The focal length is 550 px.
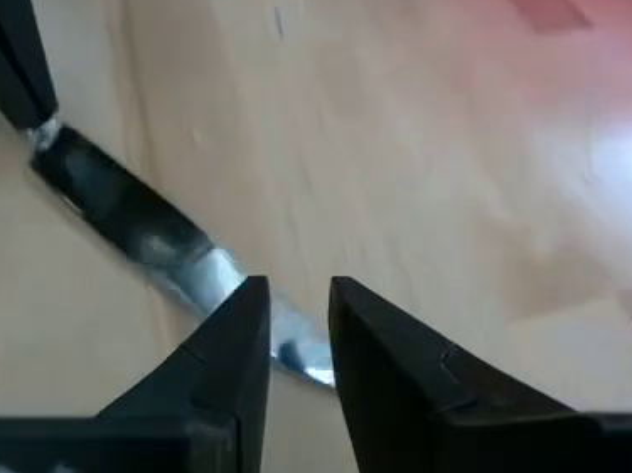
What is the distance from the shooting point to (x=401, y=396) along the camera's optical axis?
0.242 ft

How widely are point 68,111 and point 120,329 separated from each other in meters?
0.08

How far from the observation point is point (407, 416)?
7.2 centimetres

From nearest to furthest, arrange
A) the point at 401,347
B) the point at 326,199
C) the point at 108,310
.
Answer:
the point at 401,347, the point at 108,310, the point at 326,199

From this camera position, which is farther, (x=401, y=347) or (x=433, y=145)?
(x=433, y=145)

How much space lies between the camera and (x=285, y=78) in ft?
0.61

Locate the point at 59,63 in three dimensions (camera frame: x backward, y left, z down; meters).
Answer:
(-0.184, 0.092, -0.062)

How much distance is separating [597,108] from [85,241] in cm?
16.5

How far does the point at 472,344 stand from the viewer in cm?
13.9

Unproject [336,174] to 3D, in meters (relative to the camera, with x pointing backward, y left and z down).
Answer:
(-0.164, -0.006, -0.019)

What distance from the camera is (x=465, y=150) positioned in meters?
0.17

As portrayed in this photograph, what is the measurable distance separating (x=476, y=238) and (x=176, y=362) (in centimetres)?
10.7

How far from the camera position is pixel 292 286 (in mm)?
143

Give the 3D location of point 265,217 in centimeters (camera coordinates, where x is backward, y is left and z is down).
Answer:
(-15.4, 1.5, -0.5)

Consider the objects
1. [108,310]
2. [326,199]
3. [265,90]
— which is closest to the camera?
[108,310]

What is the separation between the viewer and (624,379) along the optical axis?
0.14 meters

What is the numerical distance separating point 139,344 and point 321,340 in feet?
0.15

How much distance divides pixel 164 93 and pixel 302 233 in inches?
2.82

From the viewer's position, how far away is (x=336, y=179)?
163mm

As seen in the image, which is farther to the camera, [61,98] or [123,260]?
[61,98]

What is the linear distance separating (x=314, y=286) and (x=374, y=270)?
0.055 ft

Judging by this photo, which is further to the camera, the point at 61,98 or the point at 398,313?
the point at 61,98

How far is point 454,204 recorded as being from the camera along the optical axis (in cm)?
16.1
